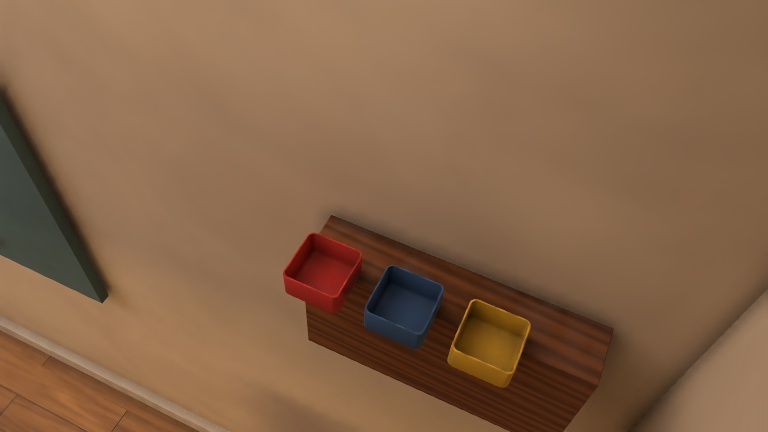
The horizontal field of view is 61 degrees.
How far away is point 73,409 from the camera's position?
2482 millimetres

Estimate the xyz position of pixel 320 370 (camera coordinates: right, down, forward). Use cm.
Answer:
(-15.3, 37.3, 158.2)

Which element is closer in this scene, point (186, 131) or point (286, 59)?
point (286, 59)

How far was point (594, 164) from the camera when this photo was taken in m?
0.761

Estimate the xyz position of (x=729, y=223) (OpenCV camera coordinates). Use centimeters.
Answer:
(38.9, 0.8, 73.9)

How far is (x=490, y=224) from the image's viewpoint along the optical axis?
3.013 feet

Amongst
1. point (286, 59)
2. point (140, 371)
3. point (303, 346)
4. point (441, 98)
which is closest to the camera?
point (441, 98)

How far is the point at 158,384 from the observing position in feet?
7.657

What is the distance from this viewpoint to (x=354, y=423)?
1.751m

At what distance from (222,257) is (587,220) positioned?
2.626 feet

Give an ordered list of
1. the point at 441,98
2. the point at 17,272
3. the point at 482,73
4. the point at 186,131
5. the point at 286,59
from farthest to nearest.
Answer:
the point at 17,272
the point at 186,131
the point at 286,59
the point at 441,98
the point at 482,73

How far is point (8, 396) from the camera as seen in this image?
2499mm

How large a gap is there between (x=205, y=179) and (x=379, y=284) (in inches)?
16.40

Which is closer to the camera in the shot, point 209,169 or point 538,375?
point 538,375

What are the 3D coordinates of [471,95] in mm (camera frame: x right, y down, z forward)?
(102, -141, 765)

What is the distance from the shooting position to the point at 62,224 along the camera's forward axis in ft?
5.049

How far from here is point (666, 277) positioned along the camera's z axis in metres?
0.845

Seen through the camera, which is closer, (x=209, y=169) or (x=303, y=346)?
(x=209, y=169)

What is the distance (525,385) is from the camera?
998mm

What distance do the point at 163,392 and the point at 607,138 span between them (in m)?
2.094

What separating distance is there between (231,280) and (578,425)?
2.514 feet

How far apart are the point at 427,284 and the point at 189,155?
480mm

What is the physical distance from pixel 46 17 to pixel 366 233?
59.8 cm
